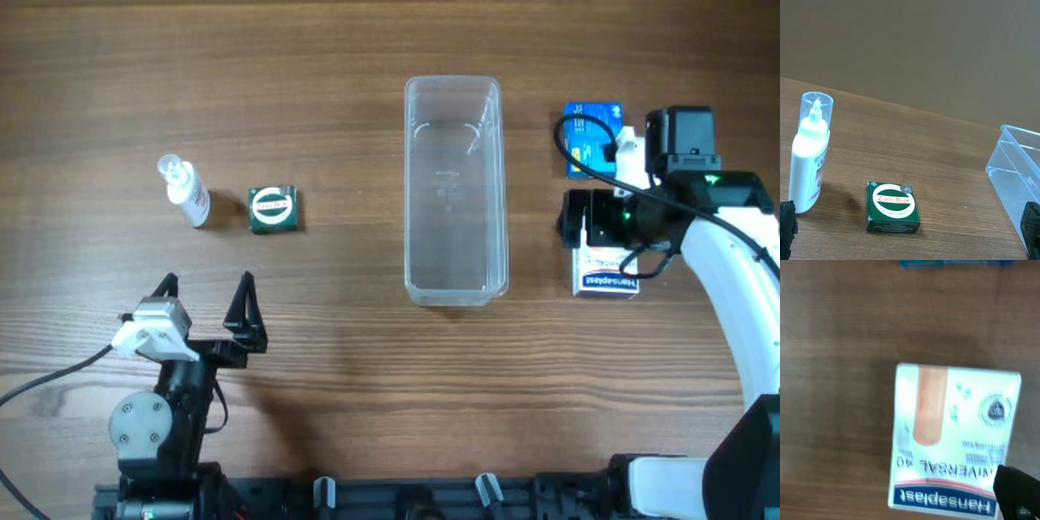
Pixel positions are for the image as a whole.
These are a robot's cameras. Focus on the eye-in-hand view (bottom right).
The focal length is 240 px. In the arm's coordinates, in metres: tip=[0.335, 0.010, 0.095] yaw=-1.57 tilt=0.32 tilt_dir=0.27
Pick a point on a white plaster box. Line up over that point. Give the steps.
White plaster box: at (956, 440)
Going straight down, the gripper lands at: (897, 426)
Error right in the image ~ 0.040 m
Error up in the image ~ -0.008 m
Image right, in the arm's axes = (cos(yaw), sin(yaw)) = (cos(-1.57), sin(-1.57)) = (0.001, -1.000)
Image up, in the arm's axes = (-sin(yaw), cos(yaw)) = (1.000, 0.001)
Move = error right * image right + error up * image up = 0.040 * (0.001, -1.000) + (-0.008) * (1.000, 0.001) = (-0.008, -0.040) m
Goal = tip + move = (0.335, 0.010) + (-0.008, -0.040) = (0.327, -0.030) m
Length of the move = sqrt((-0.008)**2 + (-0.040)**2) = 0.041 m
Lined up before the move (within 0.02 m)? 0.041 >= 0.02, so no
